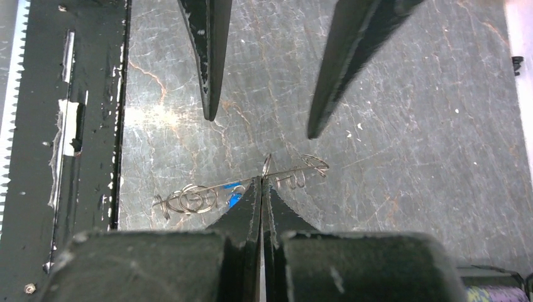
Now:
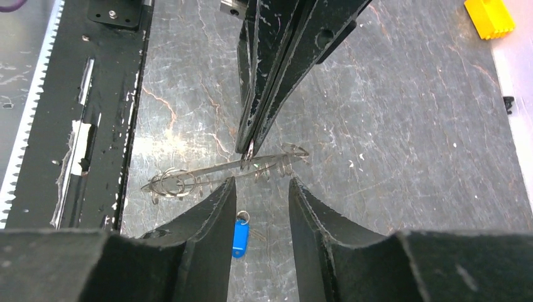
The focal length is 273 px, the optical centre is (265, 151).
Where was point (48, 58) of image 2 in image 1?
[24, 32]
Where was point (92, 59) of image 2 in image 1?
[71, 32]
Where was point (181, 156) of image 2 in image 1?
[174, 132]
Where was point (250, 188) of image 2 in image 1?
[246, 162]
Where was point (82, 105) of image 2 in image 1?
[66, 83]
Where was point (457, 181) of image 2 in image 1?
[457, 148]
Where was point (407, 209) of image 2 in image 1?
[405, 178]
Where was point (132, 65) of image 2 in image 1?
[115, 37]
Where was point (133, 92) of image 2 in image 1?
[119, 67]
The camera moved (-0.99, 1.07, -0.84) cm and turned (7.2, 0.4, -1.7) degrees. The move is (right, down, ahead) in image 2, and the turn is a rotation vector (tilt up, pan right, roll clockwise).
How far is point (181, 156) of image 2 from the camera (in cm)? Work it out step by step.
Same point in image 1: (174, 132)
Lens distortion: small
Corrected for the turn = (174, 132) rotated by (-7.2, -0.4, 1.7) degrees = (172, 164)
Shift in x = 172 - 181 = -9 px, too small to triangulate
Depth ≈ 38.0 cm
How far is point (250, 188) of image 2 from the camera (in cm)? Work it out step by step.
Same point in image 1: (246, 162)
Lens distortion: small
Corrected for the turn = (246, 162) rotated by (-7.2, -0.4, 1.7) degrees = (243, 196)
Shift in y = 196 - 188 = 8 px, too small to triangulate
Depth ≈ 39.1 cm
